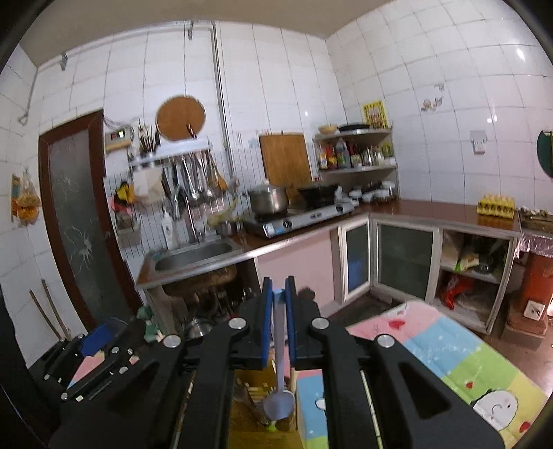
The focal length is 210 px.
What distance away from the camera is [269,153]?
5.294 feet

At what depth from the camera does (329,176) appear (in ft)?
6.220

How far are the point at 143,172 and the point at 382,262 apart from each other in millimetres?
1750

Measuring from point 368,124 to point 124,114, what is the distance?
76.92 inches

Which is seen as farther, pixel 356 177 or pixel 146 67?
pixel 356 177

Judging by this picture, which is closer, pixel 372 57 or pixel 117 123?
pixel 117 123

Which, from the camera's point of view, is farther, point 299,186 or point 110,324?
point 299,186

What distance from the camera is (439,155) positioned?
1.272 meters

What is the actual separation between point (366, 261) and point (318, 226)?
1.842 feet

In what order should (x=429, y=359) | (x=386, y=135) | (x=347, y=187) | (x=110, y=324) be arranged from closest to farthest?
(x=110, y=324) → (x=429, y=359) → (x=386, y=135) → (x=347, y=187)

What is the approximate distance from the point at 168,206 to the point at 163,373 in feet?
4.730

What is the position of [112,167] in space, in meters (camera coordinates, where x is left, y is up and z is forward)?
(1.126, 0.405, 1.091)

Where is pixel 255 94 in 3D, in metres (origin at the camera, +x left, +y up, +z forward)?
(0.179, 1.095, 1.510)

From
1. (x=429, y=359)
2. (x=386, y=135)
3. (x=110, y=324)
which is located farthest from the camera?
(x=386, y=135)

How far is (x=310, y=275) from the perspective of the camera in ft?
4.335

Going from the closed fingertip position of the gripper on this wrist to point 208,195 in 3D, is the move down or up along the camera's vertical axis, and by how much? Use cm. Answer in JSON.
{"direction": "up", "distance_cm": 24.7}

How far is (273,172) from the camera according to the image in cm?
164.6

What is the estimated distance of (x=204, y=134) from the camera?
1.376 m

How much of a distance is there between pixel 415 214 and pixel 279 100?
141.5 centimetres

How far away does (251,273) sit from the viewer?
1.122 meters

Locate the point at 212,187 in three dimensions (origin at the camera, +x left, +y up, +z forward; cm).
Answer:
(44.0, 26.6, 139.2)

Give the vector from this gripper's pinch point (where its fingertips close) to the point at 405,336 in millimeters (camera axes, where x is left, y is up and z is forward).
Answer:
(-251, -179, 191)

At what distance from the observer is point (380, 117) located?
1.650 metres

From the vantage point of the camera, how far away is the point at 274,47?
1508 mm

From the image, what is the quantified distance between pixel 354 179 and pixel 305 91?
39.61 inches

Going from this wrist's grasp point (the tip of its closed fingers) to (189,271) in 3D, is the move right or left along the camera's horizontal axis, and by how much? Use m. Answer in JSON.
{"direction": "left", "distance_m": 0.395}

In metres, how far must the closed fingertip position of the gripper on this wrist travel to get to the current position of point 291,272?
1.140
